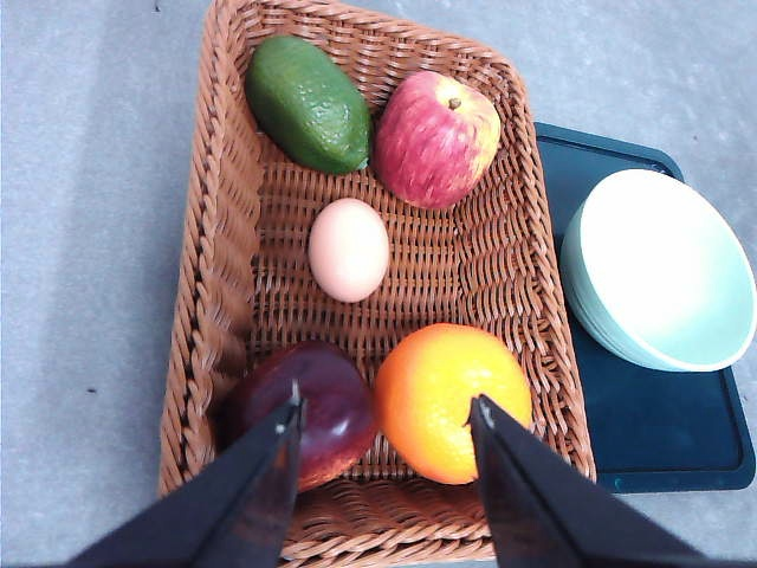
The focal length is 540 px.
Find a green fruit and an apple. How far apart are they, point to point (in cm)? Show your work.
Green fruit: pixel (305, 103), depth ≈ 28.8 cm
Apple: pixel (438, 135), depth ≈ 28.9 cm
Gap across the image ≈ 7.3 cm
Depth gap = 28.9 − 28.8 = 0.1 cm
Straight-line distance = √(gap across the image² + depth gap²) = √(7.3² + 0.1²) = 7.3 cm
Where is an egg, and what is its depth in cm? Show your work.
Location: (348, 249)
Opposite edges: (348, 199), (348, 302)
Apparent size = 302 − 199 = 103 px
Actual size ≈ 5.7 cm
Depth = focal length × actual size / apparent size = 540 × 5.7 / 103 = 29.9 cm
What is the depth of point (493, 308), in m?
0.319
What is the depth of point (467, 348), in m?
0.258
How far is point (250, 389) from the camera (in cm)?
22.5
